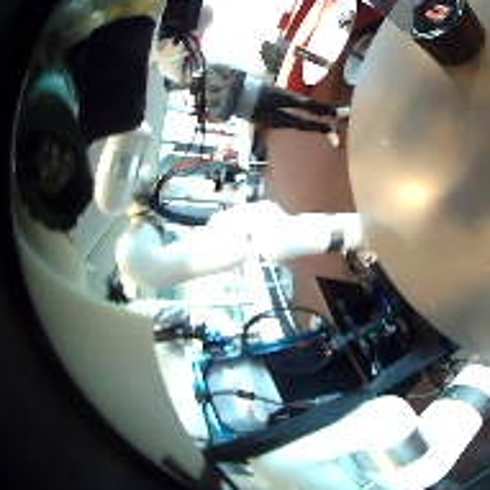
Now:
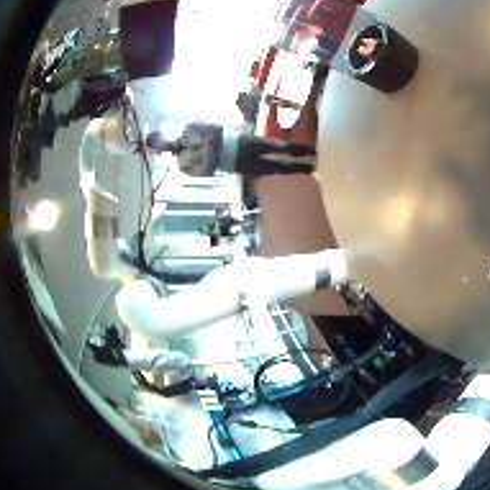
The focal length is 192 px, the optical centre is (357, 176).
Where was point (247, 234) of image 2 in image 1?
[251, 184]
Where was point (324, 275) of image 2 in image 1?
[338, 239]
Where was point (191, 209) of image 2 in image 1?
[196, 151]
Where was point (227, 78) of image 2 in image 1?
[254, 25]
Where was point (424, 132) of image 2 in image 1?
[475, 113]
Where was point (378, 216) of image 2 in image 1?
[406, 188]
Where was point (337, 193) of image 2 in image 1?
[366, 157]
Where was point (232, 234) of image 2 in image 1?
[236, 182]
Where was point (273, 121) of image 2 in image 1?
[296, 75]
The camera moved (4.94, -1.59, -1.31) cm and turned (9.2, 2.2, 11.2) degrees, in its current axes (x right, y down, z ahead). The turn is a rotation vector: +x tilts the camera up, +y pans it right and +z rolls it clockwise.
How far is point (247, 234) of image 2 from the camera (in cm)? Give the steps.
Same point in image 1: (251, 184)
Lens distortion: too large to triangulate
Estimated depth ≈ 461.2 cm
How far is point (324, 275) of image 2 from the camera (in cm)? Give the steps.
Same point in image 1: (338, 239)
Lens distortion: too large to triangulate
Estimated depth ≈ 42.1 cm
